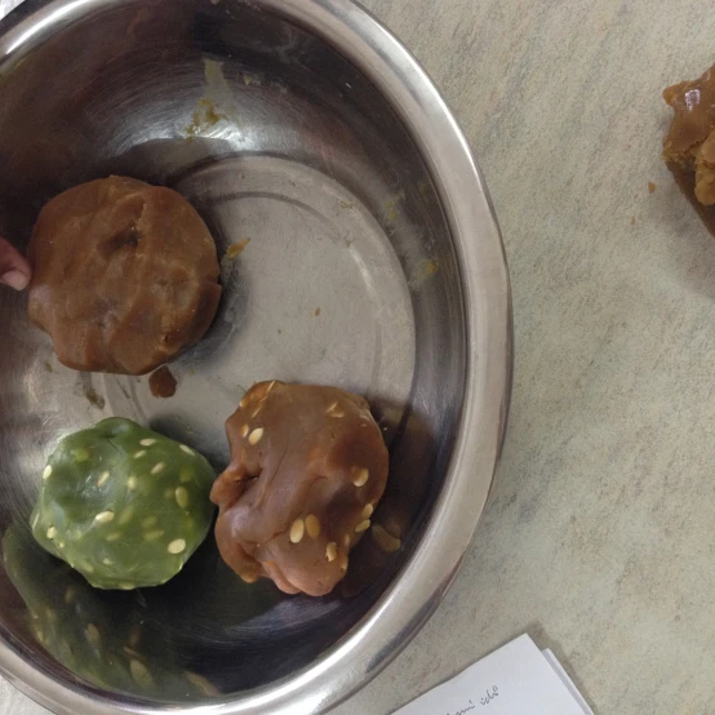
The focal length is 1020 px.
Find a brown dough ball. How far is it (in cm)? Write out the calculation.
Location: (297, 484)
Edge pixels: (276, 585), (318, 386)
Size in pixels = sqrt((318 - 276)^2 + (585 - 386)^2) = 203 px
True size: about 9.0 cm
Distance from the camera = focal length * true size / size in pixels = 1020 * 9.0 / 203 = 45.2 cm
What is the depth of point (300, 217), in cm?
54.2
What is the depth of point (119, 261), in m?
0.501
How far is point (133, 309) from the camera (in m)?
0.498
